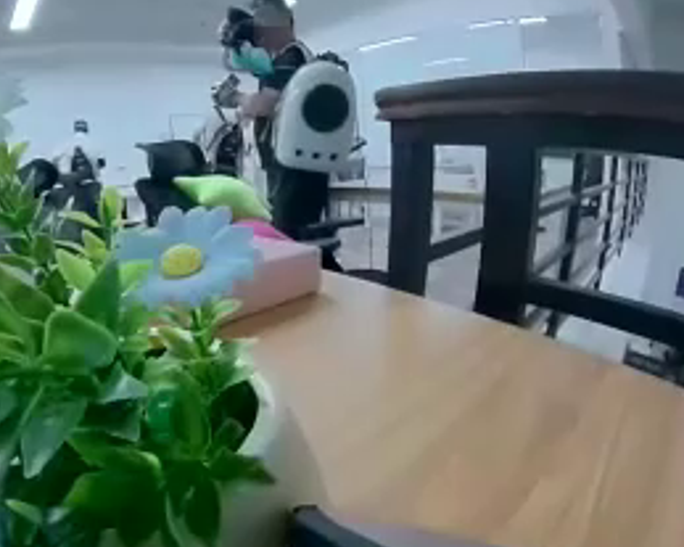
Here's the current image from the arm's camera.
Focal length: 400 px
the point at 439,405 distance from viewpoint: 310 mm
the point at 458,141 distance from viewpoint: 534 mm
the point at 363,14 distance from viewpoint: 4965 mm
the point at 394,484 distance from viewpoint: 227 mm
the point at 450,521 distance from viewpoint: 203 mm
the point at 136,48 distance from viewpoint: 4956 mm
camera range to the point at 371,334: 427 mm
